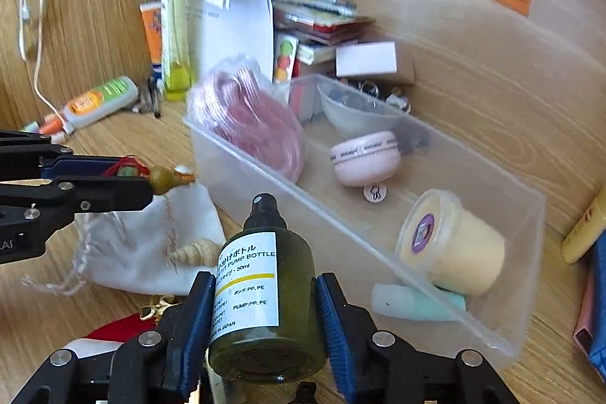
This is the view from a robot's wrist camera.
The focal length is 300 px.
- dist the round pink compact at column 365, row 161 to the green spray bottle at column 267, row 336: 18 centimetres
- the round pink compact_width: 4 centimetres
